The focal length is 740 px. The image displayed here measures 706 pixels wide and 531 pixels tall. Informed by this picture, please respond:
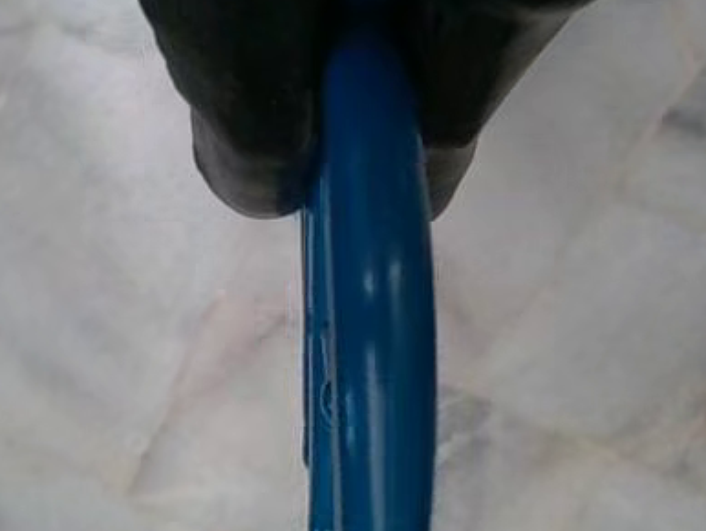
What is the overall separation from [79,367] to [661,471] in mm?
550

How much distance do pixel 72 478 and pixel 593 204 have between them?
0.541m

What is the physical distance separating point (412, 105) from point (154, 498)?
681mm

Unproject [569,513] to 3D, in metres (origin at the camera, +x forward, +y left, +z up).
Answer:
(0.713, -0.203, -0.232)

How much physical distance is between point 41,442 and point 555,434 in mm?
472

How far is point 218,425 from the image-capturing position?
2.212 feet

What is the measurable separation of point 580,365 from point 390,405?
67.9 cm

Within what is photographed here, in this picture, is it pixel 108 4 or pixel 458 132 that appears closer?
pixel 458 132

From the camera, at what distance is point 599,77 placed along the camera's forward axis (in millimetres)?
700

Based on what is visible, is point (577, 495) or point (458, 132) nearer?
point (458, 132)

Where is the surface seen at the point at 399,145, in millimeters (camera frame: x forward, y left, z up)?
(61, -4, 10)

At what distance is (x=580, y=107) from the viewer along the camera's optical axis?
27.39 inches

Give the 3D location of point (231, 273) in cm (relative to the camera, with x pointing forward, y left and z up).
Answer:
(66.5, 11.0, -0.7)

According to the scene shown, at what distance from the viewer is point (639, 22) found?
0.710m

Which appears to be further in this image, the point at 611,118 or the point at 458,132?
the point at 611,118

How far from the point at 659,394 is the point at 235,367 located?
0.398 m

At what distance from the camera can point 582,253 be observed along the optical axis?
27.45 inches

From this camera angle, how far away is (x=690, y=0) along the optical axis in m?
0.720

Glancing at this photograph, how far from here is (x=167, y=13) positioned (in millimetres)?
61

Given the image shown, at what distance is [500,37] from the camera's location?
2.62 inches

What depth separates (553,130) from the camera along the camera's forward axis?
692 mm
